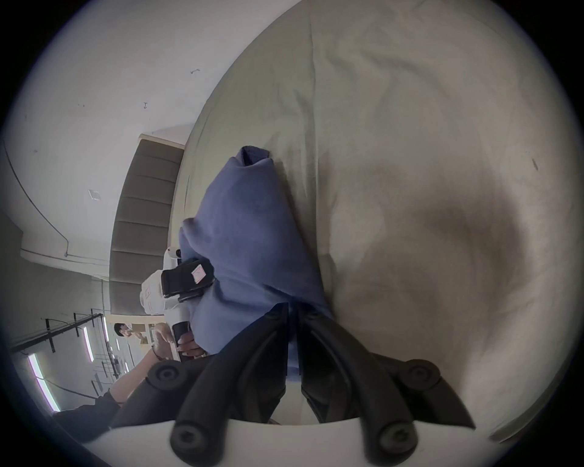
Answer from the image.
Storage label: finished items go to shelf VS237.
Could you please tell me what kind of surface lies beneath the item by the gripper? It is a broad, slightly wrinkled surface covered with pale olive-grey cloth.
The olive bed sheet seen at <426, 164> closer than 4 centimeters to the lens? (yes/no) No
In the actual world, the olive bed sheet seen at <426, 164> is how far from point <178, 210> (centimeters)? roughly 71.5 centimeters
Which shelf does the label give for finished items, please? Shelf VS237
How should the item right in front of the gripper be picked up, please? Pinch a fold gently and lift slowly.
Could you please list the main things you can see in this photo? I can see a blue piece of fabric, a large pale olive sheet, a padded panel, black gripper fingers, and part of a person on the left.
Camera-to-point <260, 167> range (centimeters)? 12.8 centimeters.
